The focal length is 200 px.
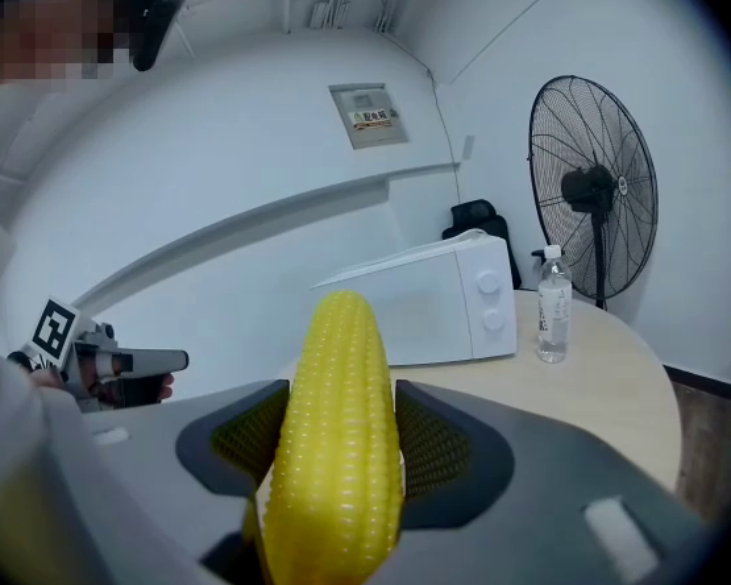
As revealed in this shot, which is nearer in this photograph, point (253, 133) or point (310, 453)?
point (310, 453)

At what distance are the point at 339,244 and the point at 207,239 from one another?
88.0cm

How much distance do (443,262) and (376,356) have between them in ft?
1.042

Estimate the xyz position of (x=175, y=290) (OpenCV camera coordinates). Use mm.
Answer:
(-1255, -5, 990)

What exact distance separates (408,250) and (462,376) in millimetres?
319

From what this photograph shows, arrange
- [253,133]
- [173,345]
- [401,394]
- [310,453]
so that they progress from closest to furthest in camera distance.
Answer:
[310,453], [401,394], [253,133], [173,345]

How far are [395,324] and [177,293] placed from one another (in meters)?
1.426

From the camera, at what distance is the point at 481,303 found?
0.367 metres

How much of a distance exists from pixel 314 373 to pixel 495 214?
1.651m

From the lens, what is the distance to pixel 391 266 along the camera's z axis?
0.407m

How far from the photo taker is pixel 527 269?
4.093 feet

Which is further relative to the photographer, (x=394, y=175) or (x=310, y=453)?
(x=394, y=175)

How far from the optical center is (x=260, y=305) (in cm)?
118.0

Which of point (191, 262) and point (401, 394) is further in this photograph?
point (191, 262)

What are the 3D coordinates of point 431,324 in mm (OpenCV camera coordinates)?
(141, 69, 419)

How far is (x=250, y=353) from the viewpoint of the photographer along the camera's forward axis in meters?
1.190

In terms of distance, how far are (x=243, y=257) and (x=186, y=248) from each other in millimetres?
413

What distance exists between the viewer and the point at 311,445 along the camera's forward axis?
0.210 ft

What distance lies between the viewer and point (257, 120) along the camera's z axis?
0.891m

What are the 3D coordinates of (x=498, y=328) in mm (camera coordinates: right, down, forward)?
(269, 73, 366)

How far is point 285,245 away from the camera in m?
1.190

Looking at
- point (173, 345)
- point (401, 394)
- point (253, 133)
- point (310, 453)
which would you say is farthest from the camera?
point (173, 345)

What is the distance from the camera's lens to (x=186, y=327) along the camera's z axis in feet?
3.392
